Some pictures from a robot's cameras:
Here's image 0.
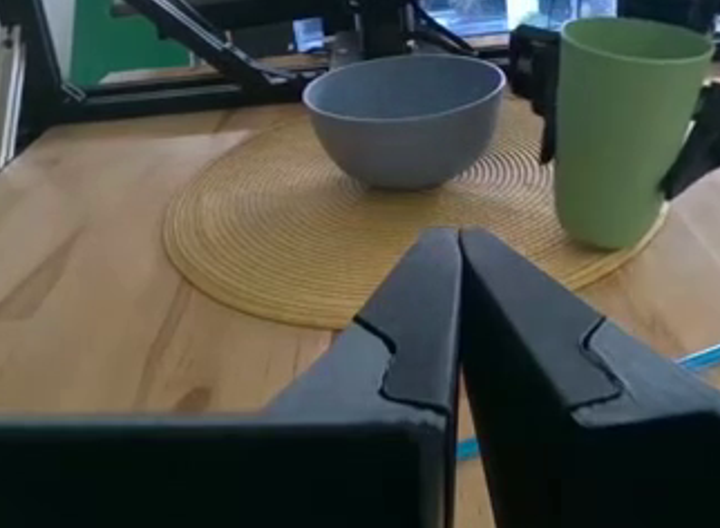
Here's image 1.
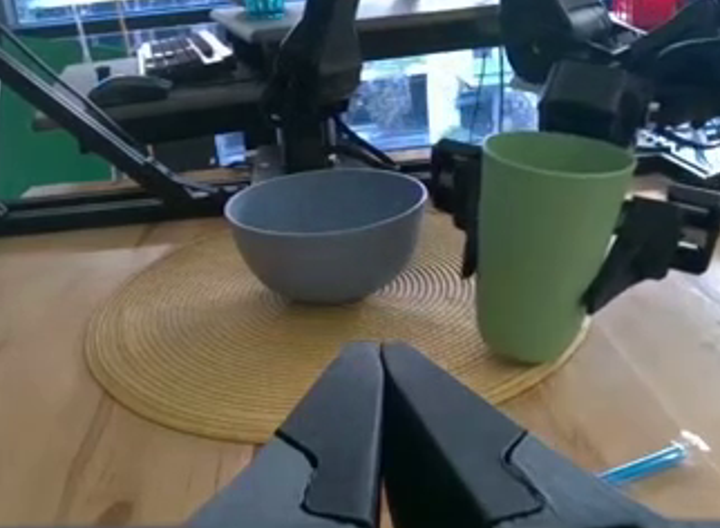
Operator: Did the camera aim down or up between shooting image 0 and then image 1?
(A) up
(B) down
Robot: (A)
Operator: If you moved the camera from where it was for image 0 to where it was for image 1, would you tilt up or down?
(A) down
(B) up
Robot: (B)
